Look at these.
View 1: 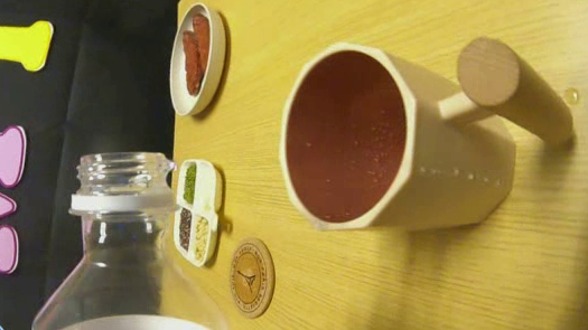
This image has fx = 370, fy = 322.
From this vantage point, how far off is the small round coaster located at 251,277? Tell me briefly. Looks like 39.4 centimetres.
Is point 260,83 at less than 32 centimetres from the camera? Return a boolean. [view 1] False
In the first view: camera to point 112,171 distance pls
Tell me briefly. Around 9.2 centimetres.
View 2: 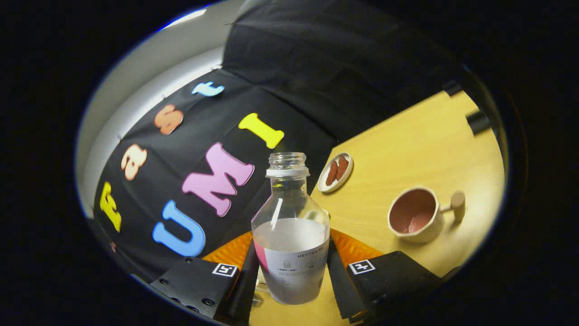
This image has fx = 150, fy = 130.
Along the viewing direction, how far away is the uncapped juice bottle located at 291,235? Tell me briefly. Roughly 8.8 centimetres from the viewpoint.
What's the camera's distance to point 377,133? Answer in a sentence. The depth is 58.0 centimetres.
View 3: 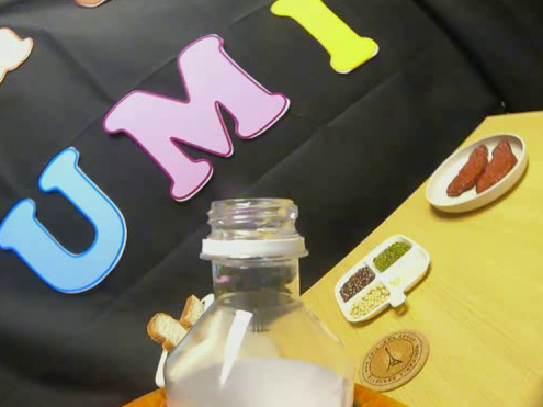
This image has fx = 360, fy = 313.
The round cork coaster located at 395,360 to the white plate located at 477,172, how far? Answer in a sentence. The distance is about 41.7 centimetres.
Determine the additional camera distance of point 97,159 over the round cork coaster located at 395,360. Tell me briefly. About 36.2 centimetres further away.
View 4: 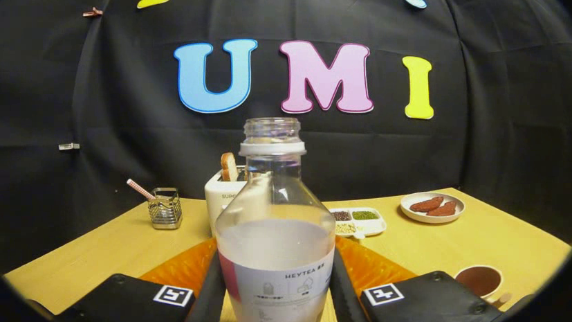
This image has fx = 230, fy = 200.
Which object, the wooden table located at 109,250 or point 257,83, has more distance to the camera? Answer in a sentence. Point 257,83 is further.
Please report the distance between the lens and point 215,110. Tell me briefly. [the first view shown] 55.1 centimetres from the camera.
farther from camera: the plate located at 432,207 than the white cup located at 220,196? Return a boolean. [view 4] True
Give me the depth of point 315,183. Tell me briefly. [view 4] 80.4 centimetres or so.
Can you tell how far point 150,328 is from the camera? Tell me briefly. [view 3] Roughly 47.2 centimetres.
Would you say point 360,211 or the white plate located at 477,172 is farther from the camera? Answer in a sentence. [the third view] Point 360,211 is the more distant one.
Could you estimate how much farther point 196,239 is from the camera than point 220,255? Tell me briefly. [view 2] Around 44.2 centimetres, I think.
